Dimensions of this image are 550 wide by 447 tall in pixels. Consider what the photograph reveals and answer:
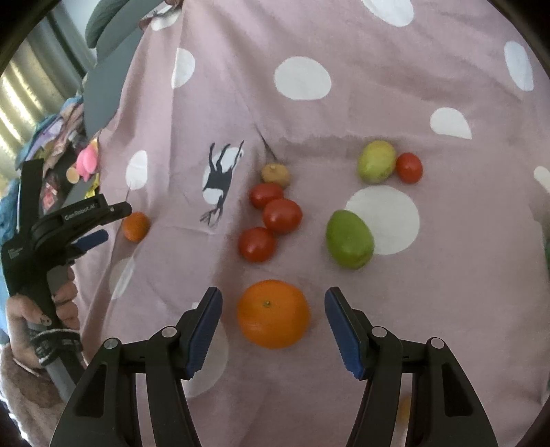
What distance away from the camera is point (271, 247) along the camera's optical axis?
16.3 cm

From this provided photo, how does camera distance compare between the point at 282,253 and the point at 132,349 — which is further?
the point at 282,253

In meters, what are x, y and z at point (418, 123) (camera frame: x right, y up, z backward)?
(0.144, 0.112, -0.154)

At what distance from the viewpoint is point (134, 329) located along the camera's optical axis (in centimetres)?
18.3

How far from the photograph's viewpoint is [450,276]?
0.114 m

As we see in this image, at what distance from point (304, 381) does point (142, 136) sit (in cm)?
40.5

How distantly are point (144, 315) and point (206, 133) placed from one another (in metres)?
0.229

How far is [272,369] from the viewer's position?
5.12 inches

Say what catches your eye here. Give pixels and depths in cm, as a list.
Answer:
- yellow-green mango (376,161): 16.0 cm
- larger orange (274,314): 10.9 cm
- green mango (348,239): 13.2 cm
- brownish fruit (275,174): 19.4 cm

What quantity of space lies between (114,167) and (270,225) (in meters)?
0.352

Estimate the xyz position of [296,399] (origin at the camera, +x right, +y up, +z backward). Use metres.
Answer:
(0.016, -0.112, -0.114)

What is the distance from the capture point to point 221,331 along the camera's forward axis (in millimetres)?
140

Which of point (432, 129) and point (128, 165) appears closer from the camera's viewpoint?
point (432, 129)

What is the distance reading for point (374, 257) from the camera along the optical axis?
0.146 m

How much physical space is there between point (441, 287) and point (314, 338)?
0.329 feet

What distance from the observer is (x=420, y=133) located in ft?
0.503

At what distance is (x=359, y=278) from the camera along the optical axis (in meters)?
0.143

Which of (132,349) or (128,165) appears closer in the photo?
(132,349)
